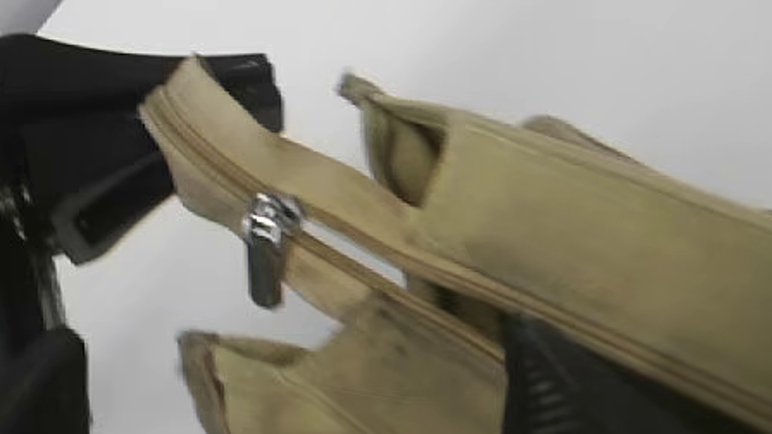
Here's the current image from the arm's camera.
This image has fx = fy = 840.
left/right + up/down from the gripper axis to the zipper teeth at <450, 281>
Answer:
It's 4.1 cm right and 3.0 cm down in the gripper's frame.
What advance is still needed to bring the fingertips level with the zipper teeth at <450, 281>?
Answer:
About 8.7 cm.
